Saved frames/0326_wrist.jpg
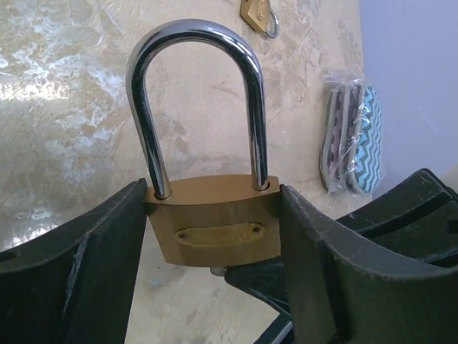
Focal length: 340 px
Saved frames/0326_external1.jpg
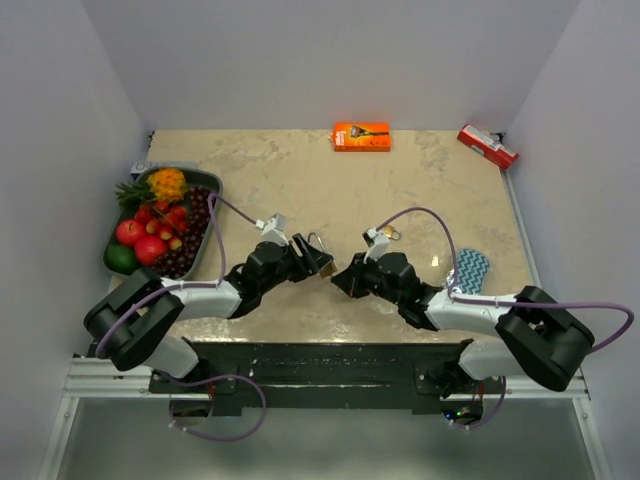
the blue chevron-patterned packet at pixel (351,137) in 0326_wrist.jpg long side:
0.145 m
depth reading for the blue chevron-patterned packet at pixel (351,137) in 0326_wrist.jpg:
0.426 m
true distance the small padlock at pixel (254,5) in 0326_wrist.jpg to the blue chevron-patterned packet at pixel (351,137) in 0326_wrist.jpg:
0.213 m
